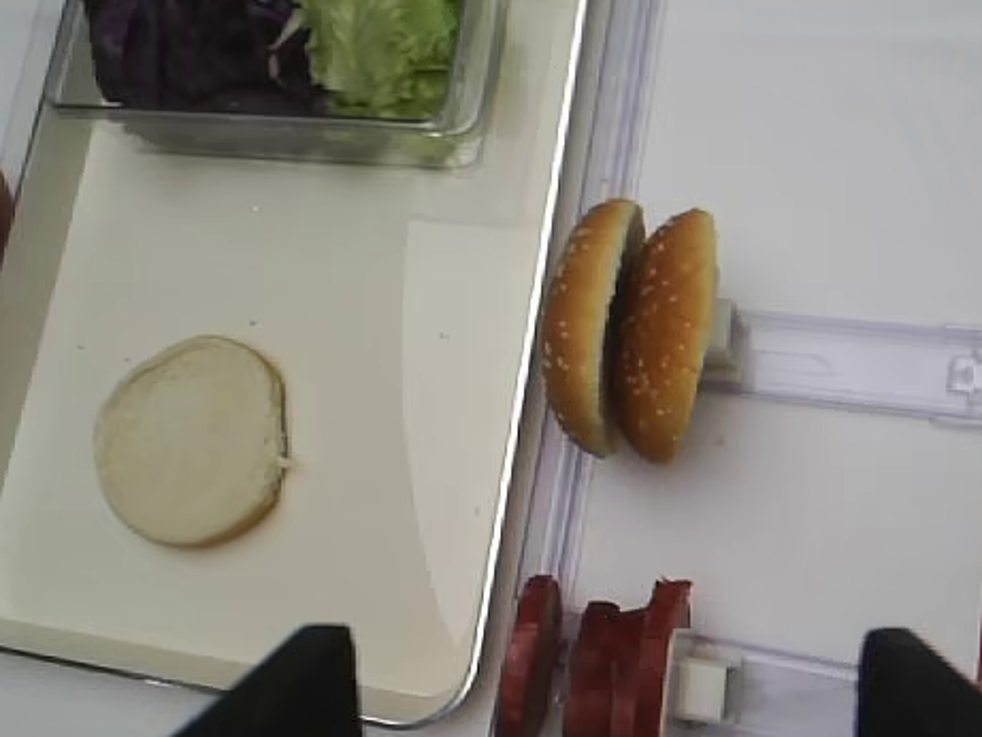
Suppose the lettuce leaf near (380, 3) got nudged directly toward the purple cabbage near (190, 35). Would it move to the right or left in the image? left
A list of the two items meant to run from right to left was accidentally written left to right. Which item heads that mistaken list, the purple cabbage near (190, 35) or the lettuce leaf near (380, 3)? the purple cabbage
